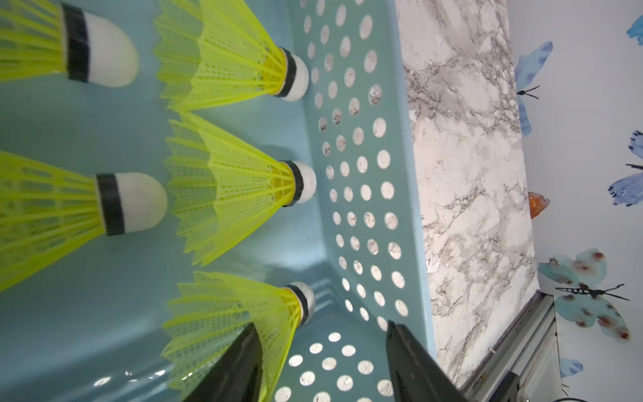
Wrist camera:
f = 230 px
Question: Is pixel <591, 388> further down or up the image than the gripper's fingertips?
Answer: down

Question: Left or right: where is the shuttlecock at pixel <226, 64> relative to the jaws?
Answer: left

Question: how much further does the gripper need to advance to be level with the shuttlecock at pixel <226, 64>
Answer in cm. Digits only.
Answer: 7.3

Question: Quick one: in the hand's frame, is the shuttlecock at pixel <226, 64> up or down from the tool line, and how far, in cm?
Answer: up: 9.6

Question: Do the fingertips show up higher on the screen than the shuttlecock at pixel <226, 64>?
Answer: no

